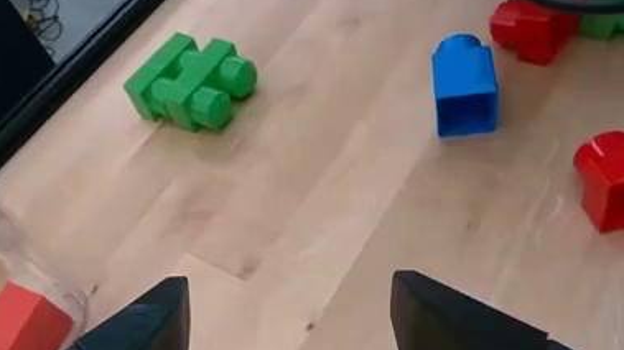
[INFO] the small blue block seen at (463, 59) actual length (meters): 0.059
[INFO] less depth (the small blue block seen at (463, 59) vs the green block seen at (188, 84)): small blue block
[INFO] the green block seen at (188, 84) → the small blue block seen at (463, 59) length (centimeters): 17.7
